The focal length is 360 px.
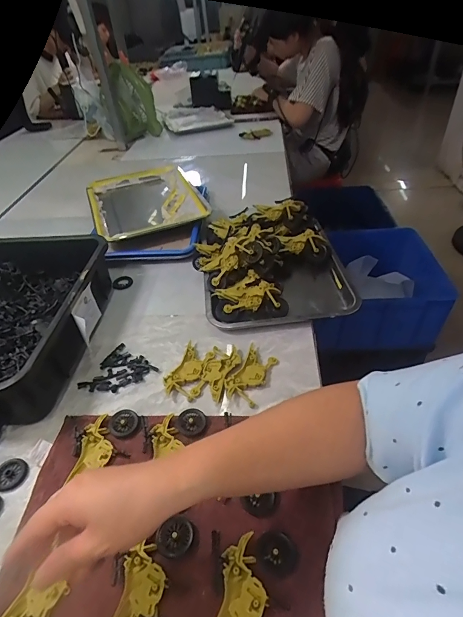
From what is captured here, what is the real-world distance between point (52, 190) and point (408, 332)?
48.41 inches

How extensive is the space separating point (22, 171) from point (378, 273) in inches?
65.03

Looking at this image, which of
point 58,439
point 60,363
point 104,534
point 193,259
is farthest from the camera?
point 193,259

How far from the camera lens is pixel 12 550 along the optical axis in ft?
0.914

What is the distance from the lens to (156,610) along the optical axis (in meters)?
0.328

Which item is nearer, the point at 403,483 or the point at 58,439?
the point at 403,483

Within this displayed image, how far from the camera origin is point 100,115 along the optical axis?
4.867ft

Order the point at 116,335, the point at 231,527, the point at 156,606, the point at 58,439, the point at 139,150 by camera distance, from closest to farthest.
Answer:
1. the point at 156,606
2. the point at 231,527
3. the point at 58,439
4. the point at 116,335
5. the point at 139,150

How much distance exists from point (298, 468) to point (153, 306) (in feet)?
1.470

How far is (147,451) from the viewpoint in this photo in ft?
1.440

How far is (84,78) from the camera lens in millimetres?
1781

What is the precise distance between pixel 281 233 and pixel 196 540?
1.959 ft

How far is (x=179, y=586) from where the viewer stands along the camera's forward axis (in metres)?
0.340

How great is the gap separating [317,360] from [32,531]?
40.1cm

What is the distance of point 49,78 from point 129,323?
2.274m

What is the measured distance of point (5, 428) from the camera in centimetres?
50.2

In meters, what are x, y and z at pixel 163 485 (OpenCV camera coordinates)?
(-0.052, 0.136, 0.280)

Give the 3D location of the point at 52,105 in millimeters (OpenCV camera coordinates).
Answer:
(-1087, -1233, 2213)

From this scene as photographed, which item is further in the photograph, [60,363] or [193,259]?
[193,259]

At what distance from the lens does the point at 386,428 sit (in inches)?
12.26

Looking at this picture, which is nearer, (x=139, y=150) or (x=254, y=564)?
(x=254, y=564)

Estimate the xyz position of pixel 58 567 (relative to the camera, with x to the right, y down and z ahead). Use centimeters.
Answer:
(-12.4, 18.7, 26.3)

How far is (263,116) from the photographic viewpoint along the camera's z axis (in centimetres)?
161.4
